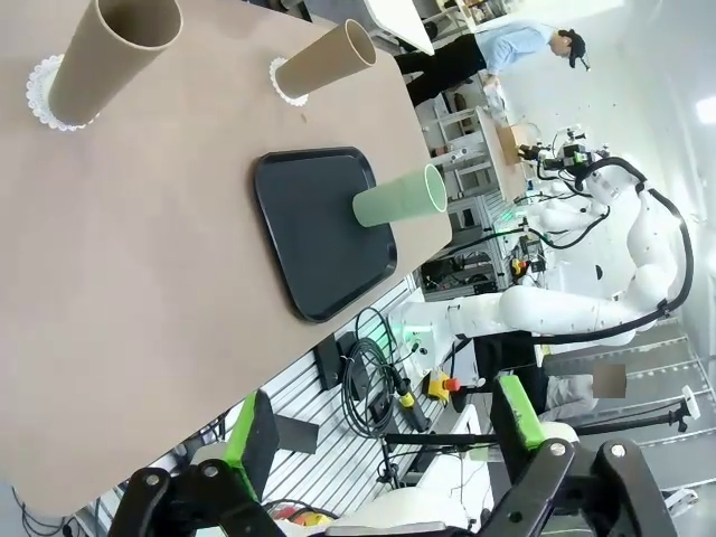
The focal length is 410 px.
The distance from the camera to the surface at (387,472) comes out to 3 ft.
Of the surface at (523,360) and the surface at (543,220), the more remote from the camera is the surface at (523,360).
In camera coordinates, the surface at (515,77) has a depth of 14 ft.
